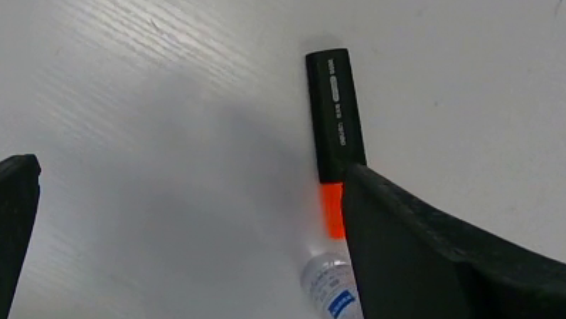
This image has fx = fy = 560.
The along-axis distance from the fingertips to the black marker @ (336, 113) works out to 10.9 centimeters.
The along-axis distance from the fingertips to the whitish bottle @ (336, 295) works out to 2.1 centimeters.
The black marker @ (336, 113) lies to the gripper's right.
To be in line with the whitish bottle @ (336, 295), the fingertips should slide 6.7 centimeters right.
